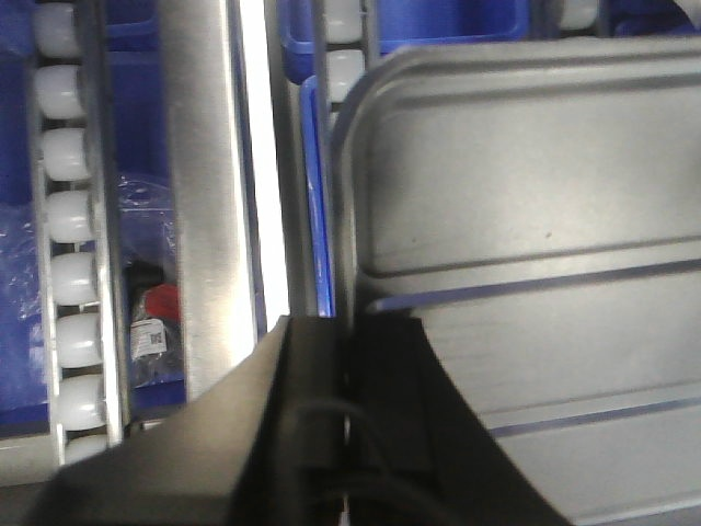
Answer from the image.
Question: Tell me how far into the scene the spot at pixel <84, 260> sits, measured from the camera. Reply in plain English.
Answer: Close to 0.310 metres.

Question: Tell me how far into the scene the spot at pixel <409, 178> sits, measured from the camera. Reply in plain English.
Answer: Close to 0.121 metres.

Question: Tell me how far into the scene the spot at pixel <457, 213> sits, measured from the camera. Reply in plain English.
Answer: Close to 0.125 metres.

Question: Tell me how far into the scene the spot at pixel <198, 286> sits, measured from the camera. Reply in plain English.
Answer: Close to 0.270 metres.

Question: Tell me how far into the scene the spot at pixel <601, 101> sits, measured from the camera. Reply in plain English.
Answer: Close to 0.126 metres.

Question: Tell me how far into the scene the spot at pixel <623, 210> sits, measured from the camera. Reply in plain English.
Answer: Close to 0.132 metres.

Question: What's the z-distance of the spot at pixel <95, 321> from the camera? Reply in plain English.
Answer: It's roughly 0.307 metres from the lens.

